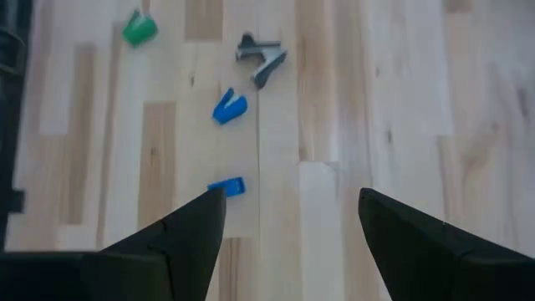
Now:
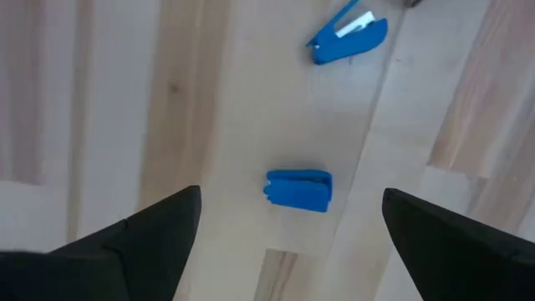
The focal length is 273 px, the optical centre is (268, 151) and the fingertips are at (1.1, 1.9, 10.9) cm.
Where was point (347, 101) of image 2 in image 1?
[243, 139]
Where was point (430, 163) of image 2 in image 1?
[300, 160]
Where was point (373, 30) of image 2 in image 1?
[239, 101]
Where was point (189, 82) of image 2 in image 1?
[160, 147]
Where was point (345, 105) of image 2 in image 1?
[242, 141]
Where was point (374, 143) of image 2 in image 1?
[264, 156]
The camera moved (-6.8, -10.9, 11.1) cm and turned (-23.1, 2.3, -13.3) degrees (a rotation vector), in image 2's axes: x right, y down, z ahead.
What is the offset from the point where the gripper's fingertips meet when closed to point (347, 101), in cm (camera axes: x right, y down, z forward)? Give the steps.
In image 1: (243, 139)
Lens distortion: small
Corrected for the turn = (243, 139) rotated by (23.1, -2.3, 13.3) degrees = (246, 13)
Disparity in x = 246 - 347 = -101 px
Pixels from centre = 246 - 268 = -22 px
Depth = (focal length · move right - pixels from centre · move ahead) / disparity = (273 · (-6.8) - (-22) · 11.1) / (-101) = (-1856.4 - (-244.2)) / (-101) = -1612.2 / (-101) = 16.0 cm
Right of the camera = (x - centre x) · depth / focal length = (347 - 268) · 16.0 / 273 = 4.6 cm
Down from the camera = (y - centre y) · depth / focal length = (101 - 151) · 16.0 / 273 = -2.9 cm
Offset = (right, down, depth) - fingertips = (4.6, -2.9, 16.0) - (1.1, 1.9, 10.9) = (3.5, -4.8, 5.1) cm
Between the fingers? no
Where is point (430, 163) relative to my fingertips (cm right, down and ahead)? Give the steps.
In image 1: (300, 160)
Lens distortion: small
Corrected for the turn = (300, 160) rotated by (23.1, -2.3, 13.3) degrees = (301, 53)
Disparity in x = 301 - 430 = -129 px
Pixels from centre = 301 - 268 = 33 px
Depth = (focal length · move right - pixels from centre · move ahead) / disparity = (273 · (-6.8) - 33 · 11.1) / (-129) = (-1856.4 - 366.3) / (-129) = -2222.7 / (-129) = 17.2 cm
Right of the camera = (x - centre x) · depth / focal length = (430 - 268) · 17.2 / 273 = 10.2 cm
Down from the camera = (y - centre y) · depth / focal length = (163 - 151) · 17.2 / 273 = 0.8 cm
Offset = (right, down, depth) - fingertips = (10.2, 0.8, 17.2) - (1.1, 1.9, 10.9) = (9.1, -1.1, 6.3) cm
Between the fingers? no
